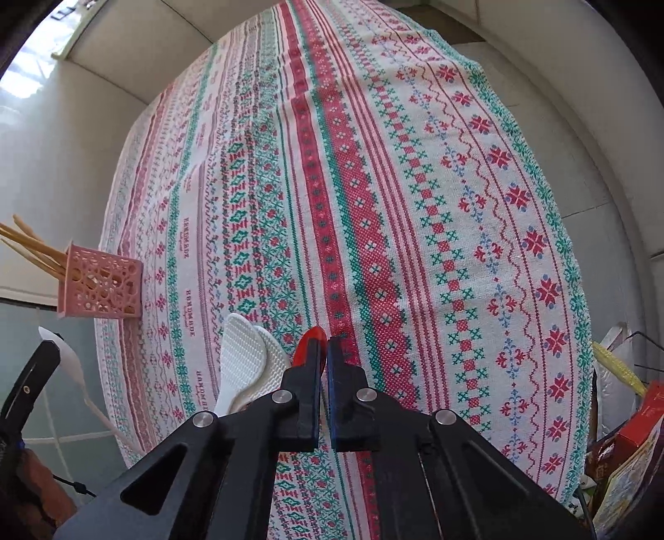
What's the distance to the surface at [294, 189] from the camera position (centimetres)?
17.4 cm

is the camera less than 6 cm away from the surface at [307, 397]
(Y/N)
N

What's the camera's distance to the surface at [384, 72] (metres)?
0.149 m

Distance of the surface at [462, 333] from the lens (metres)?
0.122 m

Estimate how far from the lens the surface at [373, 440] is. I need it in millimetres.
64 mm

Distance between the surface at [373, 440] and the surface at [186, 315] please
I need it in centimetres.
19.7 cm

